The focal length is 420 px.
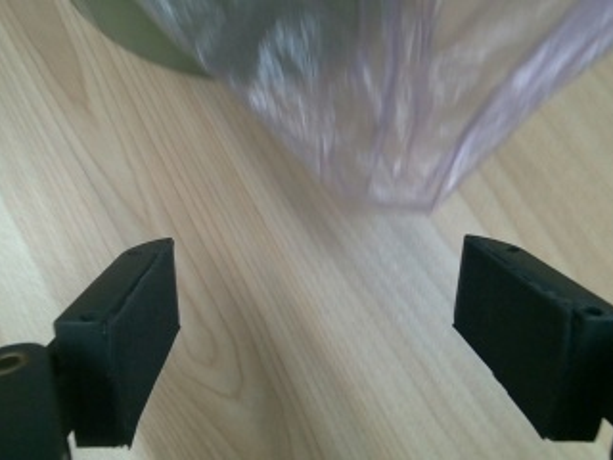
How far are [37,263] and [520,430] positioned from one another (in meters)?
0.176

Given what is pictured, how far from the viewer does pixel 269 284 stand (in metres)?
0.143

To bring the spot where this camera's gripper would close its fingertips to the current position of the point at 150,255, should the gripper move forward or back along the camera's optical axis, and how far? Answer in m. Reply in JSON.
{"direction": "back", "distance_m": 0.027}

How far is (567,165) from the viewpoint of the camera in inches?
7.39

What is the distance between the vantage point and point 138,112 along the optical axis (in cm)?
15.0

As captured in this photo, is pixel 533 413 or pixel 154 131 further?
pixel 154 131

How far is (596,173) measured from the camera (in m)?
0.190

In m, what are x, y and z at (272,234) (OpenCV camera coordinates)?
(-0.012, 0.002, 0.150)

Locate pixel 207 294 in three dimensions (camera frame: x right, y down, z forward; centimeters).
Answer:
(-3.3, 2.1, 13.7)

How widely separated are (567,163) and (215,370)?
17.0 cm

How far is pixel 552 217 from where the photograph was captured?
179 mm

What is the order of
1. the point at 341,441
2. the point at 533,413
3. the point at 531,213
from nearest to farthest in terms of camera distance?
1. the point at 533,413
2. the point at 341,441
3. the point at 531,213

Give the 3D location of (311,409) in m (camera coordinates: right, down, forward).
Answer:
(0.001, 0.058, 0.135)

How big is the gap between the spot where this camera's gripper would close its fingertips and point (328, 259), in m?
0.041

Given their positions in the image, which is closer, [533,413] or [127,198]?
[533,413]

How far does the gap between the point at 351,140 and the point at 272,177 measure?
0.037 meters

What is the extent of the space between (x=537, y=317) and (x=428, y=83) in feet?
0.443

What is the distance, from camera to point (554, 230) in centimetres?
17.8

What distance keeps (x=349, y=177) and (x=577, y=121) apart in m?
0.114

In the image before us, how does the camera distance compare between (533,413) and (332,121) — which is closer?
(533,413)

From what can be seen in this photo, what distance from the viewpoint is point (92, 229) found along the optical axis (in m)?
0.134

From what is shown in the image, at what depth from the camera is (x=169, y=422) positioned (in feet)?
0.411

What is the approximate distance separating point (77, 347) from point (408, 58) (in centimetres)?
17.3

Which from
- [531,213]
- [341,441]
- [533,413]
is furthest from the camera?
[531,213]

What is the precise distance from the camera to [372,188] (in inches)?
6.47

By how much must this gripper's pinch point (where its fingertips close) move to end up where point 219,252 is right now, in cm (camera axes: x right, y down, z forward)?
(-3.2, 0.1, 2.9)

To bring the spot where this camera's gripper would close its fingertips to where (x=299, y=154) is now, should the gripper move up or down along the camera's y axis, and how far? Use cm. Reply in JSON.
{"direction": "up", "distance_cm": 3.6}
